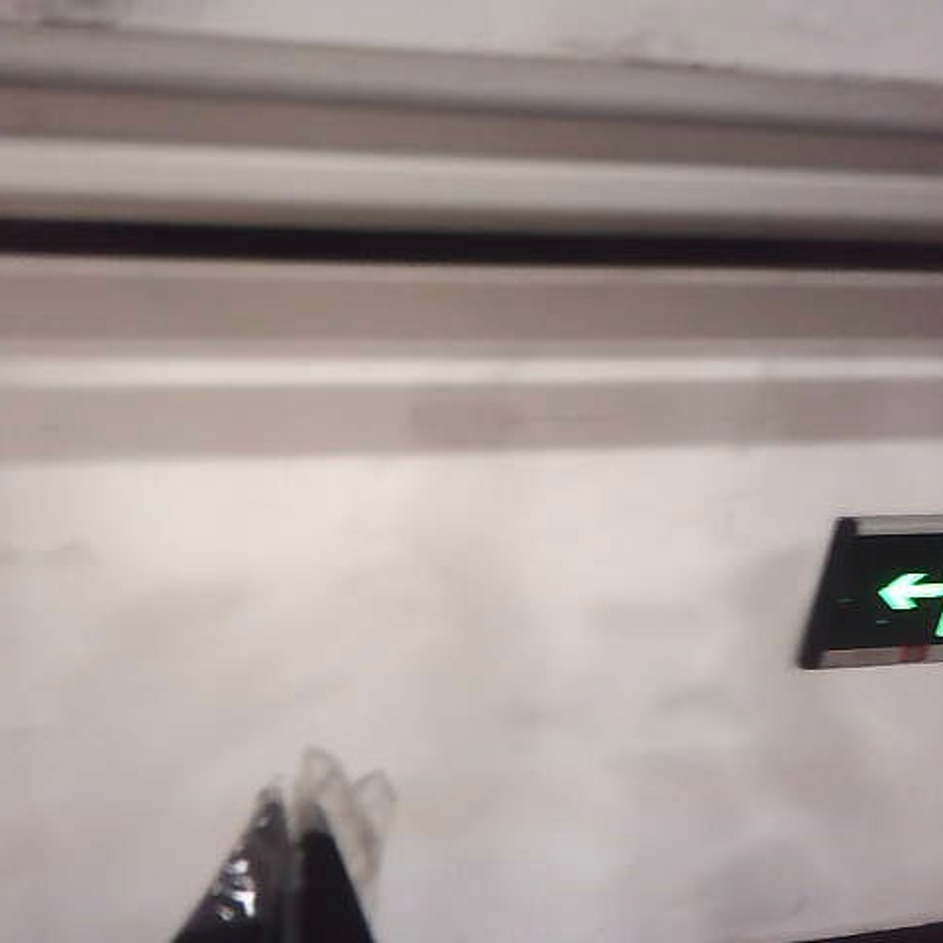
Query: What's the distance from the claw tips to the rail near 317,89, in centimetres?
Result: 23.2
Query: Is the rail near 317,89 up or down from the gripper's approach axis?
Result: up
